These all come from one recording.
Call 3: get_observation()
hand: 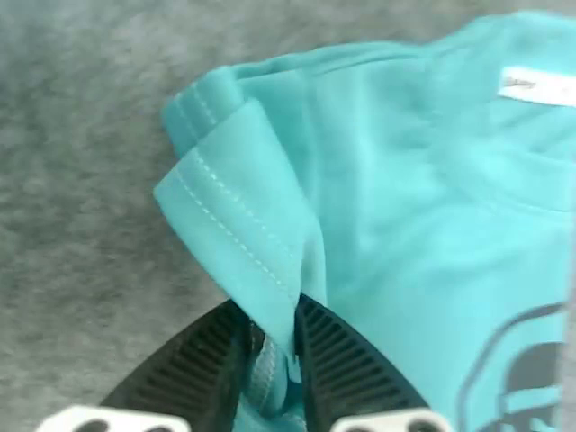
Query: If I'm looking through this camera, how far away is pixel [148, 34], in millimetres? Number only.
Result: 129
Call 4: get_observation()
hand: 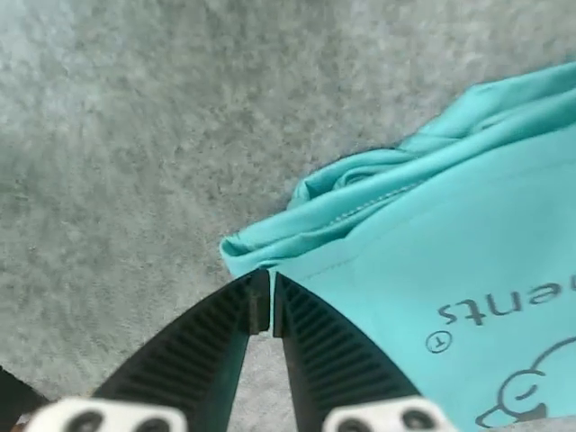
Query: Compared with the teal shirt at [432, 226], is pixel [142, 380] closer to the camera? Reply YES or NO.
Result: YES
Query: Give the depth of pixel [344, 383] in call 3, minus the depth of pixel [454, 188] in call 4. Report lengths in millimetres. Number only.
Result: -52
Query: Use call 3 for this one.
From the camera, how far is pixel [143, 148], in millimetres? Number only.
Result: 136
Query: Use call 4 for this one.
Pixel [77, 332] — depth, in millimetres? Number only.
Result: 203
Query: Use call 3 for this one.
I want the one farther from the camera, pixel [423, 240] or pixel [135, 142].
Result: pixel [423, 240]
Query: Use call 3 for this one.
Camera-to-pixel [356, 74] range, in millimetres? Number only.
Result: 142
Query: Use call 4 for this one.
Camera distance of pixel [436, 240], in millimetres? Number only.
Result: 149
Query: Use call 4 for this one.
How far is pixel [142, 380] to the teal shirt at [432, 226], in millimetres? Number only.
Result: 106
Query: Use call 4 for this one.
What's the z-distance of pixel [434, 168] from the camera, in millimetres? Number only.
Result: 138
